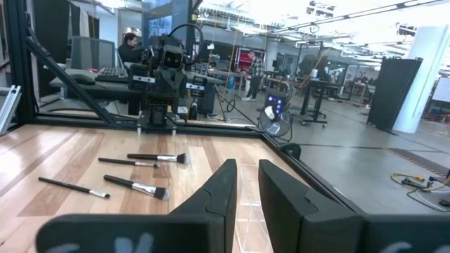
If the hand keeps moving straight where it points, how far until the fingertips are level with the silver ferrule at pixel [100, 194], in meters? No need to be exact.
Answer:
About 0.23 m, forward only.
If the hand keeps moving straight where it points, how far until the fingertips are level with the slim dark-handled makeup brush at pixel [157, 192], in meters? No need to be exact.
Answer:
About 0.25 m, forward only.
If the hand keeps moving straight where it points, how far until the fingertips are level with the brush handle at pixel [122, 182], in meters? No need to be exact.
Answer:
About 0.27 m, forward only.
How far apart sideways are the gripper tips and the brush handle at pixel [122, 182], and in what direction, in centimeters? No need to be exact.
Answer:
About 21 cm left, I think.
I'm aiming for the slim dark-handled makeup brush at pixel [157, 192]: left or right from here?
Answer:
Pretty sure it's left.
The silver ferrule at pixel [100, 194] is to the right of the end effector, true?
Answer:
no
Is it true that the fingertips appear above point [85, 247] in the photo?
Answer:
Yes.
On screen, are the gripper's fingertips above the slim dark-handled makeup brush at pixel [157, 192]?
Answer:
Yes.
